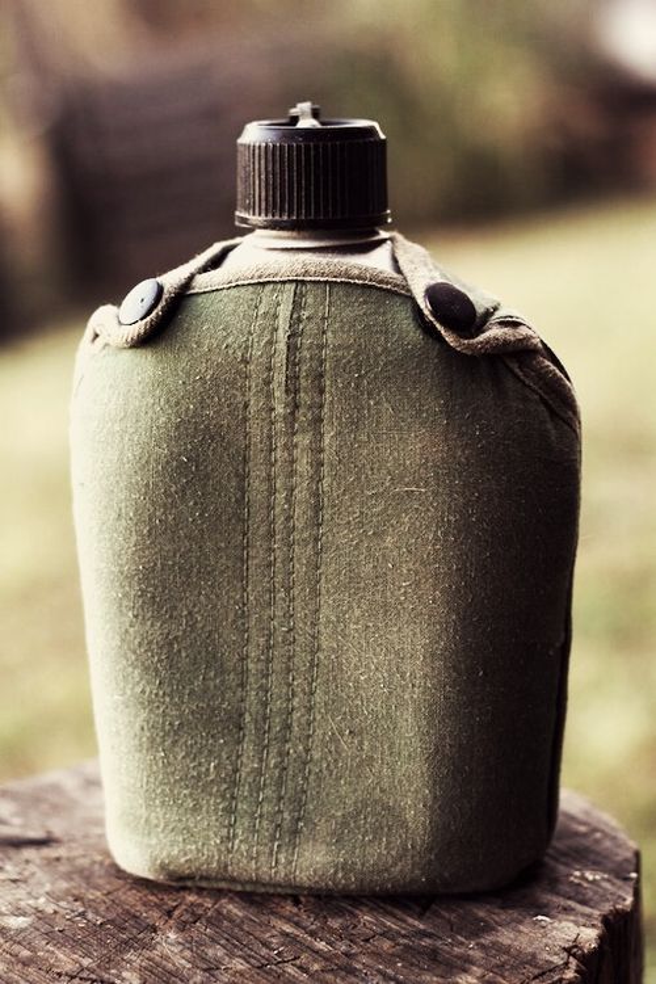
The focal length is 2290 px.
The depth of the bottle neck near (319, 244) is 64.7 centimeters.
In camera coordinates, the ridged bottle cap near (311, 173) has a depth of 63.7 centimeters.
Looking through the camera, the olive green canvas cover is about 64.4 centimeters away.
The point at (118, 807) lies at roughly 69.0 centimeters from the camera.
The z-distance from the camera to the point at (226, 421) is 63.7 centimeters.
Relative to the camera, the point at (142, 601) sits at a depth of 65.8 centimeters.
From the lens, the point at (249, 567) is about 64.8 centimeters away.
